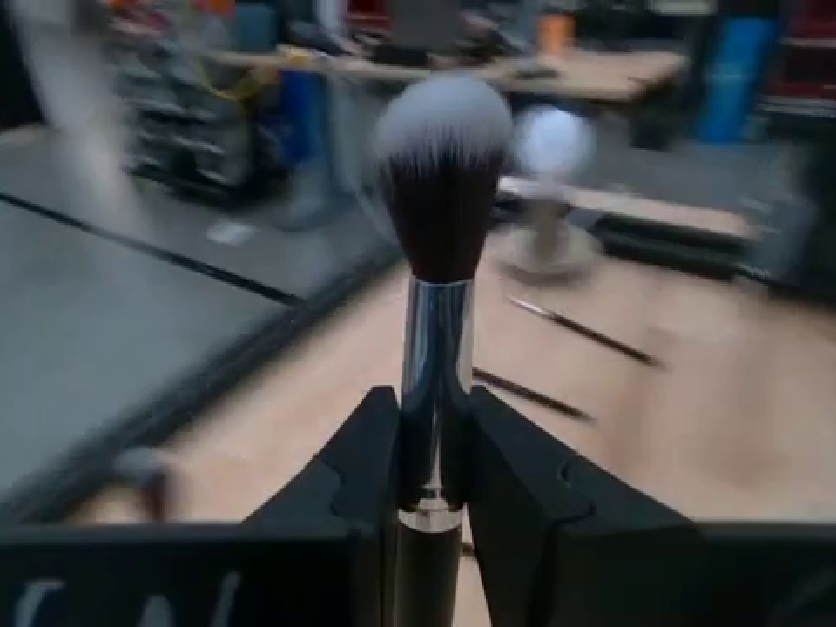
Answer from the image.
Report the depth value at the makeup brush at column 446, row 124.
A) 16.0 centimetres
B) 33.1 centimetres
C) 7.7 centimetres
C
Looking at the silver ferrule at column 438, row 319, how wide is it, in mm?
11 millimetres
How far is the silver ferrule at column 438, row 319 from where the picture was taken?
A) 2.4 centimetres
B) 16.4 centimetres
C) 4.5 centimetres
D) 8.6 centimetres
D
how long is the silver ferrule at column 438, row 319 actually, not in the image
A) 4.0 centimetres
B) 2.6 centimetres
A
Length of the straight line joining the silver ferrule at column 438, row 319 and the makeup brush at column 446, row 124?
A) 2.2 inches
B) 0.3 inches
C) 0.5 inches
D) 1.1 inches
D
